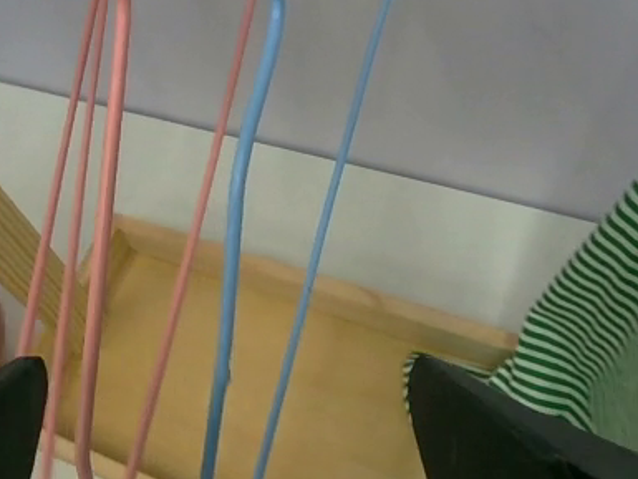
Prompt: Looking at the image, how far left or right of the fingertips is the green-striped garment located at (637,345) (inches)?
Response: Centering the tool tip on the green-striped garment located at (637,345) calls for a sideways translation of 8.2 in right.

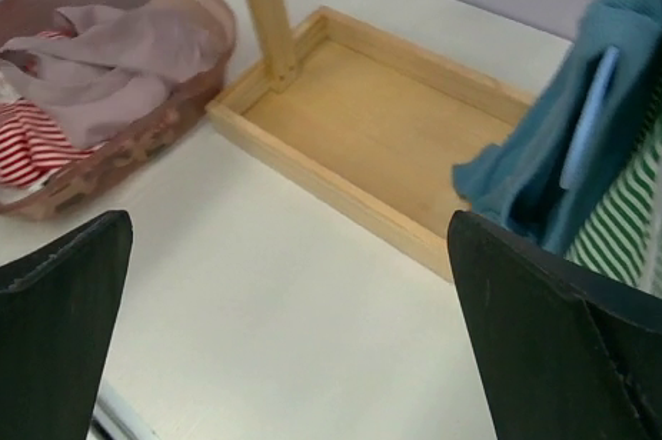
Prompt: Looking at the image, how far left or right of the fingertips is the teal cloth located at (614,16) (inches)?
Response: Centering the tool tip on the teal cloth located at (614,16) calls for a sideways translation of 5.2 in right.

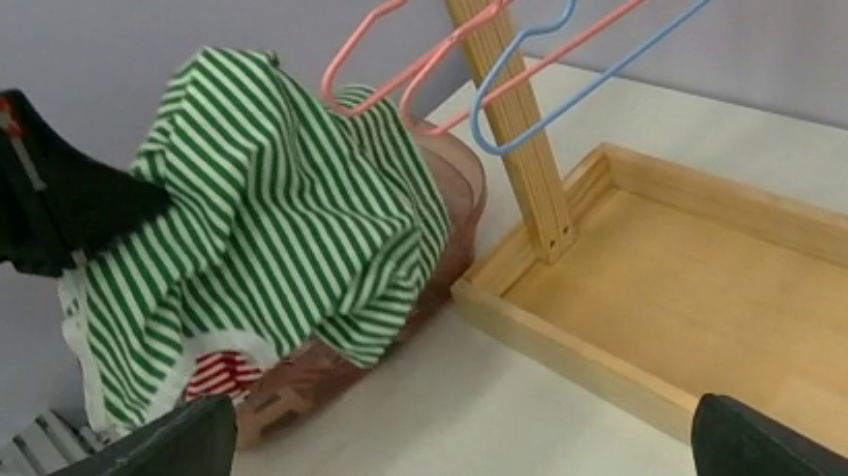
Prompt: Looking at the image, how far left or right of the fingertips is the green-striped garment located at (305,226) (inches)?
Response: Centering the tool tip on the green-striped garment located at (305,226) calls for a sideways translation of 4.2 in left.

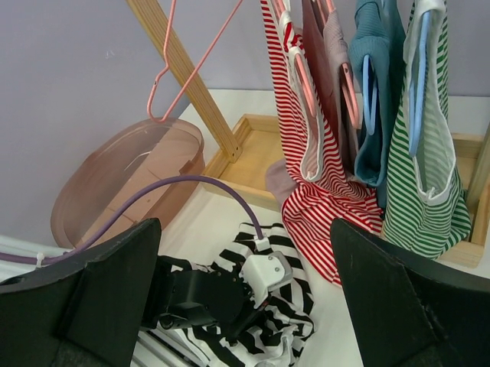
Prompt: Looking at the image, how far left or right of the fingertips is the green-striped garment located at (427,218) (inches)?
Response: Centering the tool tip on the green-striped garment located at (427,218) calls for a sideways translation of 7.2 in right.

